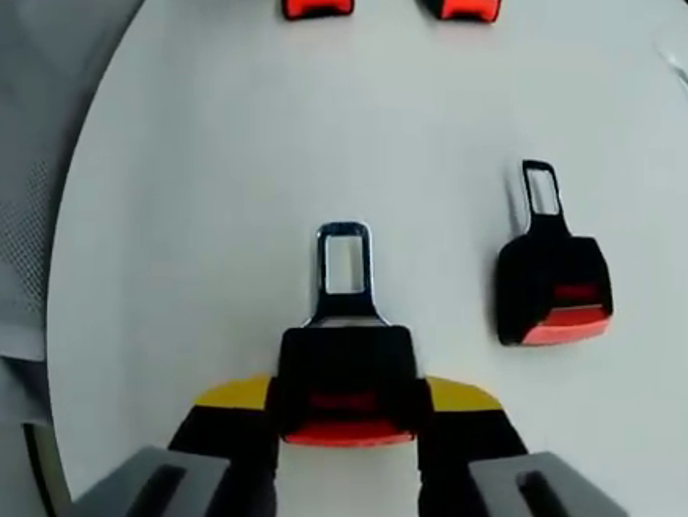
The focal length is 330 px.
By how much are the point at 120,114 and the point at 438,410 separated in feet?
0.800

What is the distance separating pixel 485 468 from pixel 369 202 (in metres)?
0.119

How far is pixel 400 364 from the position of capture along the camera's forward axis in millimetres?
118

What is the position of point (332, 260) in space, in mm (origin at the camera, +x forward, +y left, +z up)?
(144, 5, -1)

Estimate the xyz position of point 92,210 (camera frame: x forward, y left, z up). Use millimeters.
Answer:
(155, 149, 26)

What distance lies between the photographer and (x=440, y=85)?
169 millimetres

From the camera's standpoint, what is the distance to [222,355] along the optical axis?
0.135 meters

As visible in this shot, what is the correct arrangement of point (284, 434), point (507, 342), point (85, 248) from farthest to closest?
point (85, 248) → point (507, 342) → point (284, 434)

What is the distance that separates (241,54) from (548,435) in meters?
0.280

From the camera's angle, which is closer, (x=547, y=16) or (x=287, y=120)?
(x=287, y=120)

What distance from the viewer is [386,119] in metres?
0.163

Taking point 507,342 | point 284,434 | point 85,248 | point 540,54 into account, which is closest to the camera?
point 284,434

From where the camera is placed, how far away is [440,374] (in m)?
0.131

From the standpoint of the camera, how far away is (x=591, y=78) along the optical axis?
0.573 feet

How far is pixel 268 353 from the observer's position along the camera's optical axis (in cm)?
13.5

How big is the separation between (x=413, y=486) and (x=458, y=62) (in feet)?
0.762

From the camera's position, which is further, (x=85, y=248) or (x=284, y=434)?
(x=85, y=248)

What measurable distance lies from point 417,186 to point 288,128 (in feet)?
0.240

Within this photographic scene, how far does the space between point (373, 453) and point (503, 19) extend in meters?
0.297

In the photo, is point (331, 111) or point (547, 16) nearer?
point (331, 111)

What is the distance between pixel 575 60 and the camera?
0.179 meters

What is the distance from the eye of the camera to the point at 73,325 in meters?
0.138

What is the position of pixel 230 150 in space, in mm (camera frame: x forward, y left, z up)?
(161, 59, 56)
